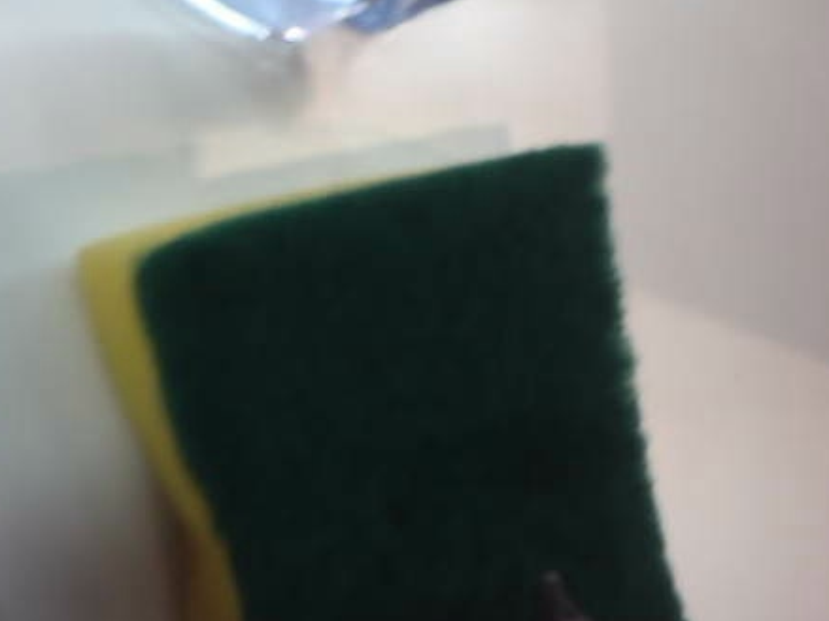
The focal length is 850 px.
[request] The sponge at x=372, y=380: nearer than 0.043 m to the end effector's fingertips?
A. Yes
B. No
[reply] A
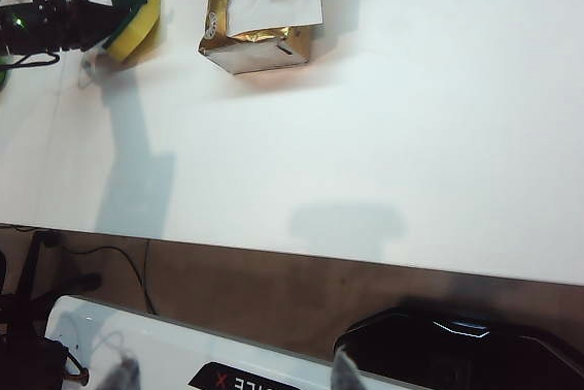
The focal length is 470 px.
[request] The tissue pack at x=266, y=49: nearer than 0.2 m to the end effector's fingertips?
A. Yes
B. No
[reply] B
